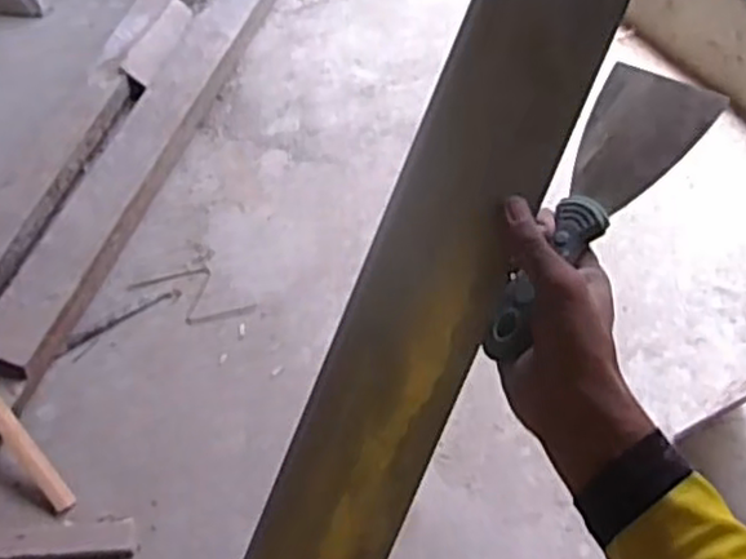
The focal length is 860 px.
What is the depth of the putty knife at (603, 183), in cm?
49.6
